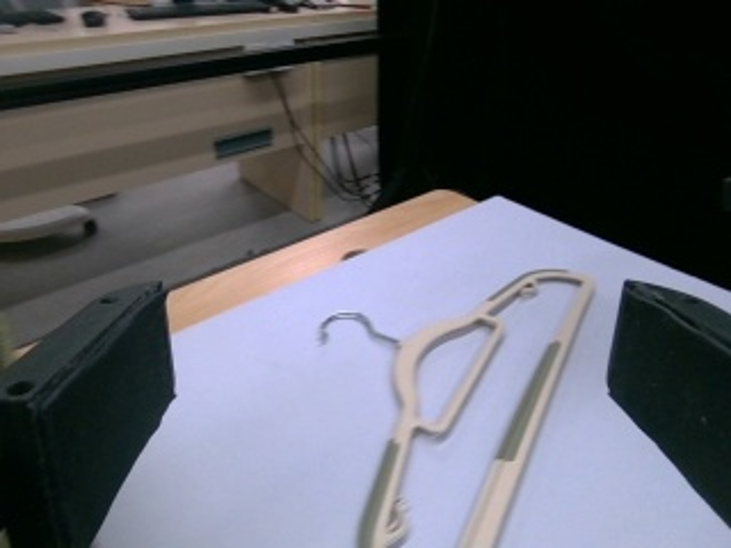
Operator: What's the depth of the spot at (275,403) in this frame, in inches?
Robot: 15.8 in.
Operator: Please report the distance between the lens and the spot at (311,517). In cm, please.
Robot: 32.3 cm.
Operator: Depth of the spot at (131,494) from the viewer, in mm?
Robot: 329 mm.
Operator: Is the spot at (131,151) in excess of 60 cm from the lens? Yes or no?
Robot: Yes.
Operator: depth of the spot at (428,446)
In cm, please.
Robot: 37.4 cm.
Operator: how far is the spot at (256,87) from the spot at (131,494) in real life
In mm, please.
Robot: 1448 mm.
